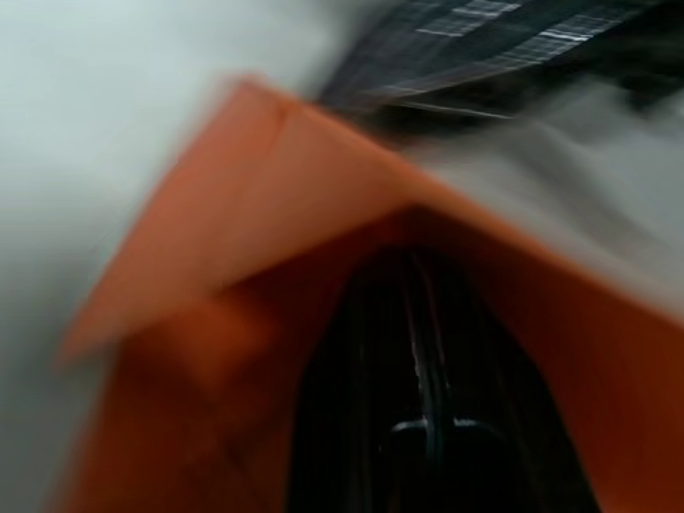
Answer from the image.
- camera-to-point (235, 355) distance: 9.1 cm
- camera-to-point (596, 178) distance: 12.1 cm
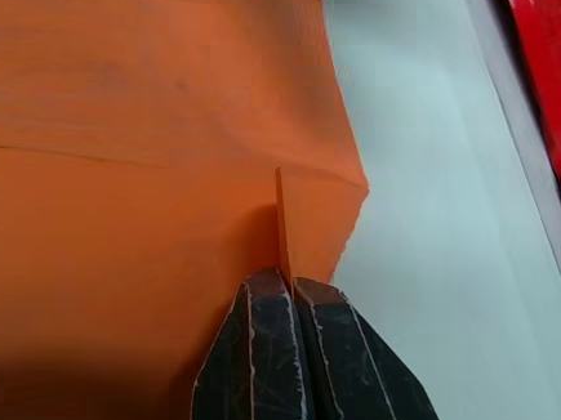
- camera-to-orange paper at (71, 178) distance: 9.4 cm
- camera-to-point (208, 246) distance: 10.5 cm
